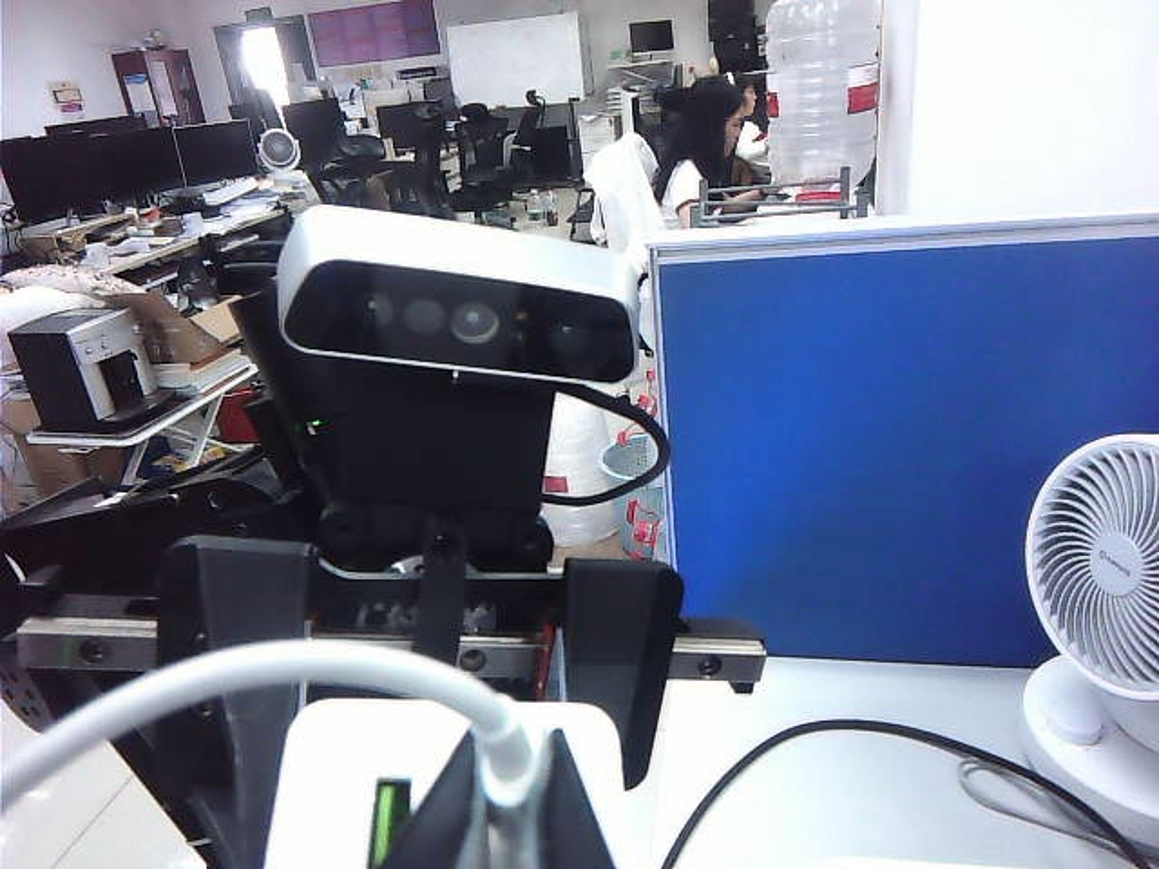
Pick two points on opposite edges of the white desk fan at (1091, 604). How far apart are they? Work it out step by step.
Real size ≈ 26.3 cm
Edge pixels: (1091, 444), (1091, 804)
Size in the image = 804 - 444 = 360 px
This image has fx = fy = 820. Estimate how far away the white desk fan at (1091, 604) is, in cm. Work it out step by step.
Distance from the camera = focal length * real size / size in the image = 820 * 26.3 / 360 = 59.9 cm
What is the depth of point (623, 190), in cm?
250.4
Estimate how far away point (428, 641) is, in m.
0.192
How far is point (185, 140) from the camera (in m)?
3.285
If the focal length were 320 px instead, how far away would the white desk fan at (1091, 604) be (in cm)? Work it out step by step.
Distance from the camera = focal length * real size / size in the image = 320 * 26.3 / 360 = 23.4 cm
